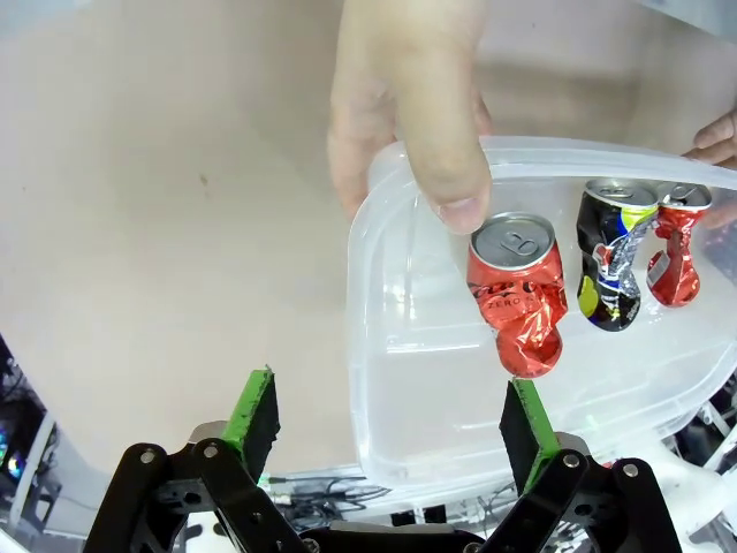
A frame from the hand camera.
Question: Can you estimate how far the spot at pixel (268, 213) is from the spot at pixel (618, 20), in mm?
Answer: Estimated: 374mm.

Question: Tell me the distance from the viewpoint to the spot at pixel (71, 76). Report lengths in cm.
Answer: About 25.0cm from the camera.

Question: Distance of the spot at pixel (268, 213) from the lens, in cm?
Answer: Looks like 34.8cm.

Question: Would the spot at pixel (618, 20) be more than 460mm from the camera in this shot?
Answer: No

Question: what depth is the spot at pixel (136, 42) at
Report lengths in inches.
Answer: Maybe 9.8in.

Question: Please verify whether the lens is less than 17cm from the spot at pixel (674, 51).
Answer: No

